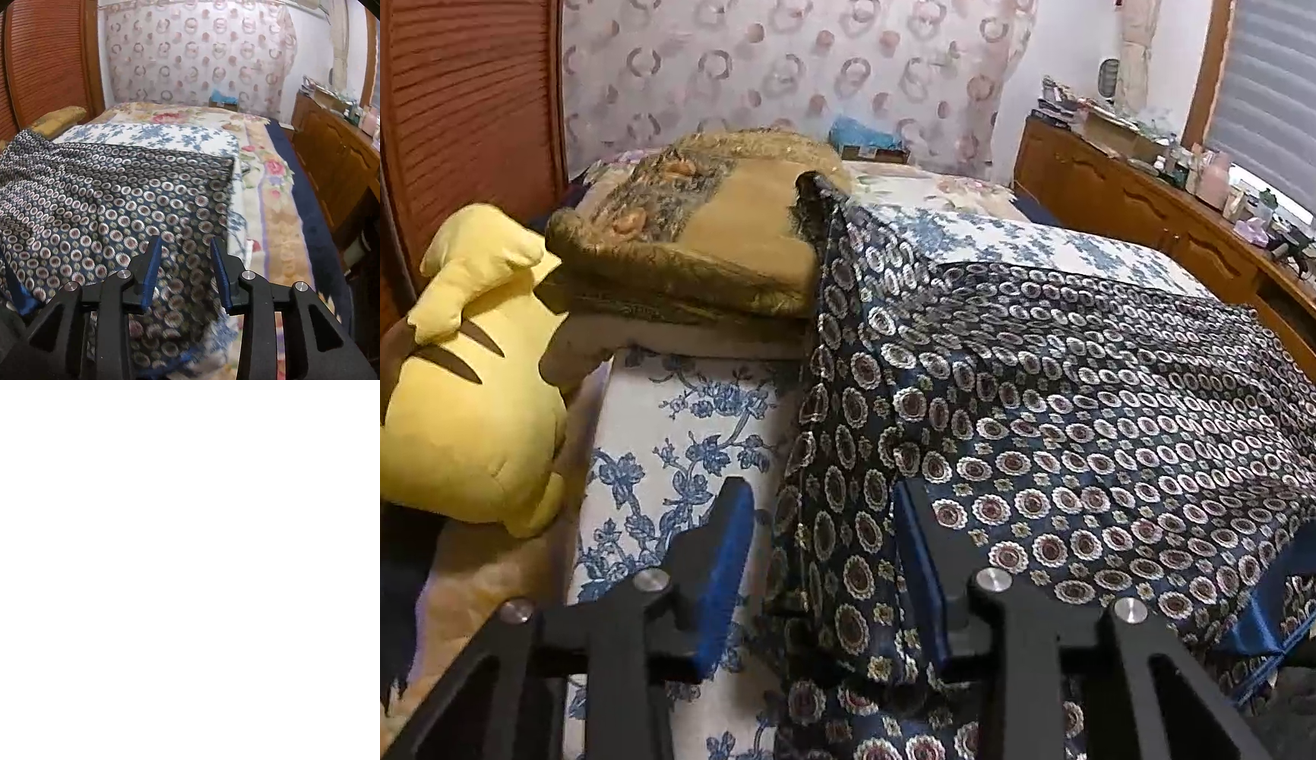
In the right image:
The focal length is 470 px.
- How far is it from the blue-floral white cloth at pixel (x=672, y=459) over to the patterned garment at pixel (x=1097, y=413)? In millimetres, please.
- approx. 231 millimeters
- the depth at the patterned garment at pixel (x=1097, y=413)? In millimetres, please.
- approx. 248 millimeters
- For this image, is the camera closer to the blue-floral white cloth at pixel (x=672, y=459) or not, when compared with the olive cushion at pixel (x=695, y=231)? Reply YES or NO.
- YES
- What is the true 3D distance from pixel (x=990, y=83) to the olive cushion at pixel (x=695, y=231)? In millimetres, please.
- approx. 2242 millimeters
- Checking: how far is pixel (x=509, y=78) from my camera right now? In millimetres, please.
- approx. 612 millimeters
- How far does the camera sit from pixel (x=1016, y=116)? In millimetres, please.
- approx. 2047 millimeters
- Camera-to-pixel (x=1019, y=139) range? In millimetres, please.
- approx. 2133 millimeters
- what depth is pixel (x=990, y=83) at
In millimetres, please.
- approx. 1853 millimeters
